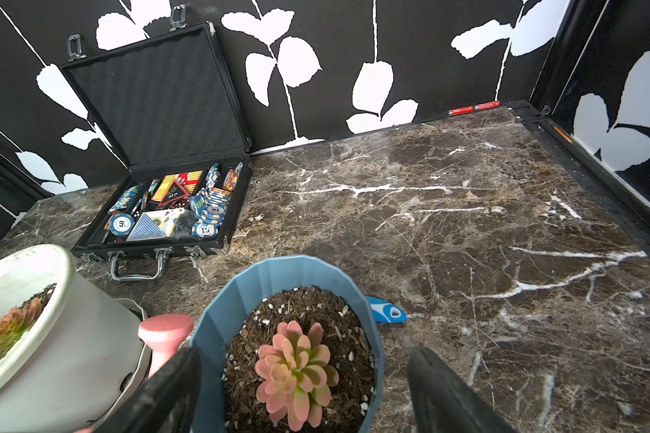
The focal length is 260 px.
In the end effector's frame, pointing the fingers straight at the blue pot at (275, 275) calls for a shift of 2.4 cm left and 6.2 cm down.
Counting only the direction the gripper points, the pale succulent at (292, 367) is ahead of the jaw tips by 5.3 cm.
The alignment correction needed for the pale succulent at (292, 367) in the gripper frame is 0.6 cm left and 8.4 cm down.
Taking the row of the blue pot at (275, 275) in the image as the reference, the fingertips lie below it.
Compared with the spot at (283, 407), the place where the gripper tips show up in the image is higher.
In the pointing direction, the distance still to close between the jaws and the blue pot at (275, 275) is 11.8 cm.
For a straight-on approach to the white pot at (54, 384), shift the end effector 22.7 cm left and 14.9 cm down.
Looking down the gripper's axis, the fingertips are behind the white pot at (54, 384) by 7.9 cm.
